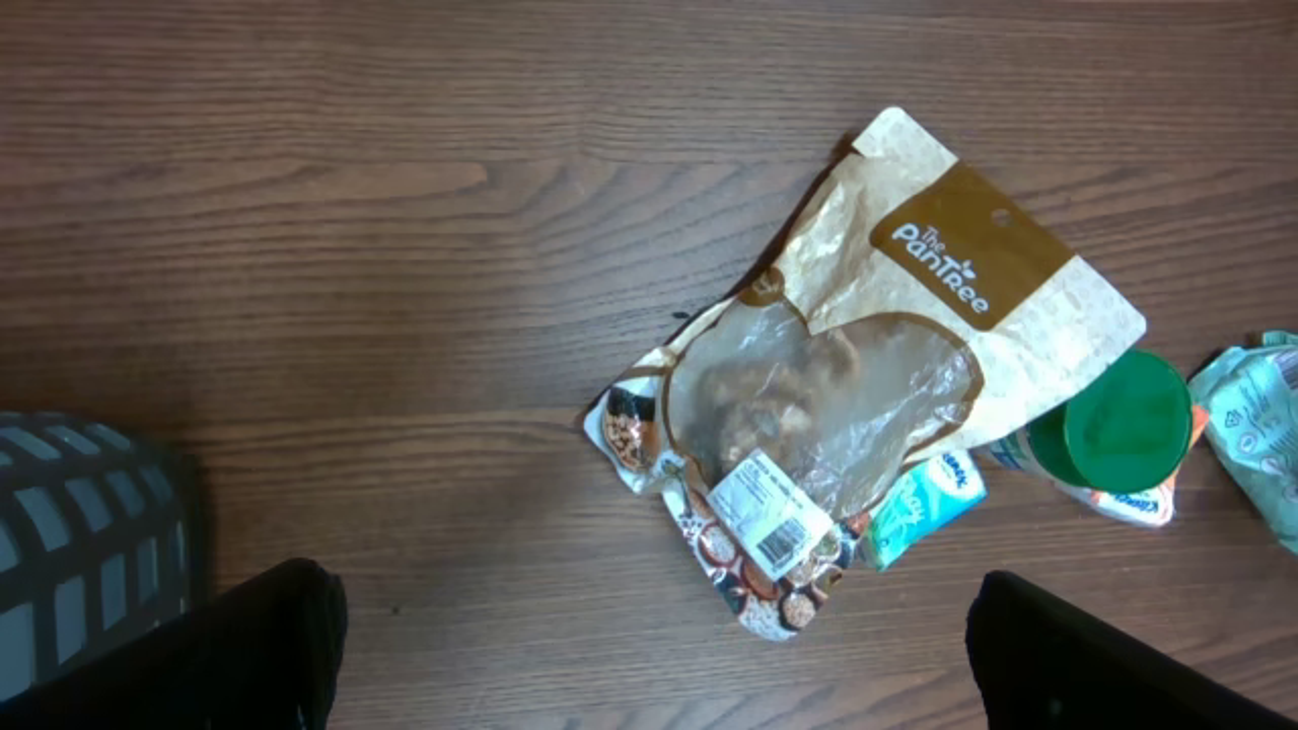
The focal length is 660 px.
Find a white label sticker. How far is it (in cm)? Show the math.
Pixel: (767, 514)
Edge pixels: (727, 475), (807, 555)
Size in pixels = √((807 − 727)² + (555 − 475)²) = 113 px
Real size ≈ 4.9 cm
Distance from the camera = focal length × real size ÷ size in pixels = 660 × 4.9 ÷ 113 = 28.6 cm
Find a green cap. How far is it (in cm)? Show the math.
Pixel: (1110, 439)
Edge pixels: (1061, 478), (1185, 386)
Size in pixels = √((1185 − 1061)² + (478 − 386)²) = 154 px
Real size ≈ 6.8 cm
Distance from the camera = focal length × real size ÷ size in pixels = 660 × 6.8 ÷ 154 = 29.1 cm
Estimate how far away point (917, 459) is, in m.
0.30
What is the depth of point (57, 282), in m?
0.30
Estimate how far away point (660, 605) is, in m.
0.34
